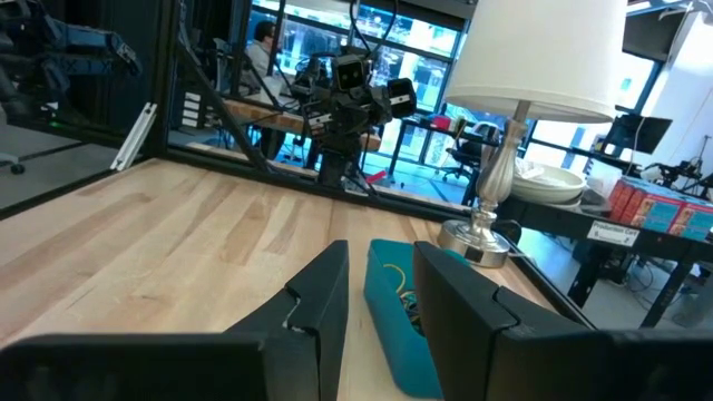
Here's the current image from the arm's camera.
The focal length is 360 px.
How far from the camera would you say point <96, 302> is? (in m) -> Around 0.327 m.
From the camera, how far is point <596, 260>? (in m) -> Around 1.819 m.
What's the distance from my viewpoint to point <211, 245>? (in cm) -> The camera is 47.0 cm from point <211, 245>.
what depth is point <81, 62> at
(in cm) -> It's roughly 74.3 cm from the lens.
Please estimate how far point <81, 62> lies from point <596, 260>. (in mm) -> Around 2168 mm, point to point.
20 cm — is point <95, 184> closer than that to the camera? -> No
